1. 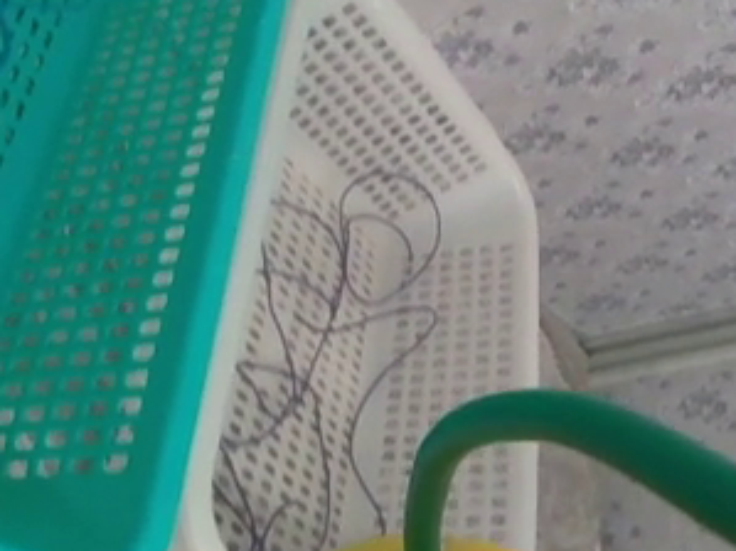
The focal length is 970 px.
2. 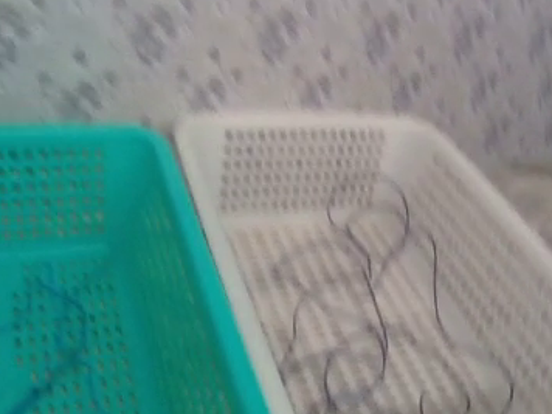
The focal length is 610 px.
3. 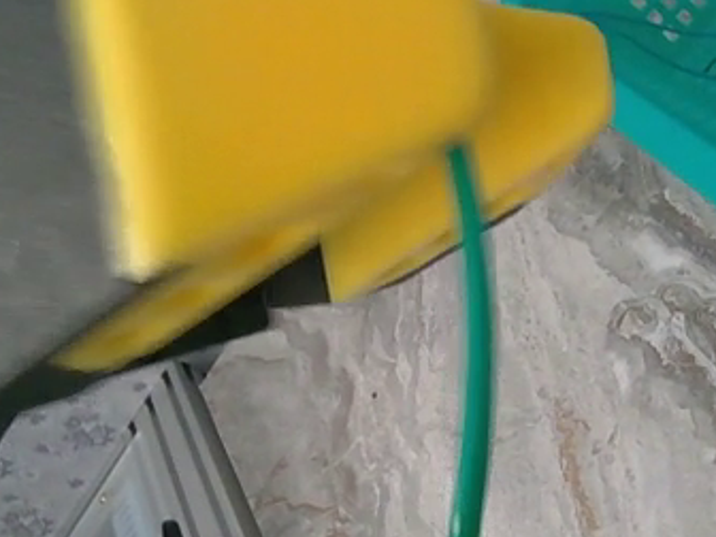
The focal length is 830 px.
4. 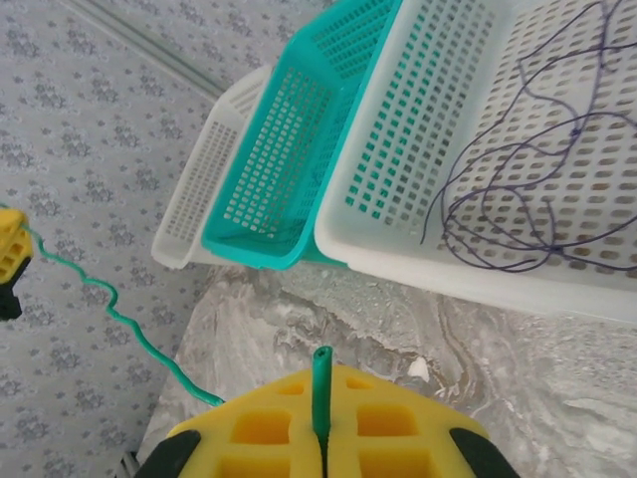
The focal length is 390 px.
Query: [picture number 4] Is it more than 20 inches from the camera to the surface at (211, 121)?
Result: yes
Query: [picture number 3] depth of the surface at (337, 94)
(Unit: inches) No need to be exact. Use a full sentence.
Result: The surface at (337, 94) sits 3 inches from the camera.
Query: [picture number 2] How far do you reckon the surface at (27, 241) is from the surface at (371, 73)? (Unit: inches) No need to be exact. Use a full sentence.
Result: The segment joining the surface at (27, 241) and the surface at (371, 73) has a length of 15 inches.
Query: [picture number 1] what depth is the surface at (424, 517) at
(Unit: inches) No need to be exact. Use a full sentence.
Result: The distance from the camera to the surface at (424, 517) comes out to 3 inches.
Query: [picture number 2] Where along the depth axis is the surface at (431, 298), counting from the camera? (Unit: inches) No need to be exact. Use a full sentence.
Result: Measured from the camera, the surface at (431, 298) is 22 inches away.
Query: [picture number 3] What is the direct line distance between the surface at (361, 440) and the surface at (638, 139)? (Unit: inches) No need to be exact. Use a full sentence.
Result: Measured point to point, the surface at (361, 440) and the surface at (638, 139) are 11 inches apart.
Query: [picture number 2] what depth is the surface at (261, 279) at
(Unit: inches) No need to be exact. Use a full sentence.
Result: The camera sees the surface at (261, 279) at a depth of 21 inches.
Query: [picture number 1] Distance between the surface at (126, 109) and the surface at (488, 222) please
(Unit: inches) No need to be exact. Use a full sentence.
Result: The straight-line distance between the surface at (126, 109) and the surface at (488, 222) is 12 inches.
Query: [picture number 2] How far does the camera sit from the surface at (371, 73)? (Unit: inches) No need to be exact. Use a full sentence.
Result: The estimated depth of the surface at (371, 73) from the camera is 25 inches.
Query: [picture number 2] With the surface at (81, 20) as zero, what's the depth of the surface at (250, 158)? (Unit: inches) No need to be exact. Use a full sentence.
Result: How much farther the surface at (250, 158) is than the surface at (81, 20) from the camera: 3 inches.
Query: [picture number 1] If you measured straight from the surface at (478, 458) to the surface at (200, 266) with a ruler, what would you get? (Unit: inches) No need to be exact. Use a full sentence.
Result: The 3D distance between the surface at (478, 458) and the surface at (200, 266) comes to 10 inches.
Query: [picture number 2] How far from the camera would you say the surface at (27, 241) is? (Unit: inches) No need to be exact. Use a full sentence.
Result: The surface at (27, 241) has a depth from the camera of 20 inches.
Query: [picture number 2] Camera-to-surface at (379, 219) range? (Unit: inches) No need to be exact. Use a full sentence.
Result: The depth of the surface at (379, 219) is 25 inches.
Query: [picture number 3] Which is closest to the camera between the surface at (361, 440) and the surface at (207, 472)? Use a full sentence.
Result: Checking the surface at (361, 440) against the surface at (207, 472), the one with less depth is the surface at (361, 440).
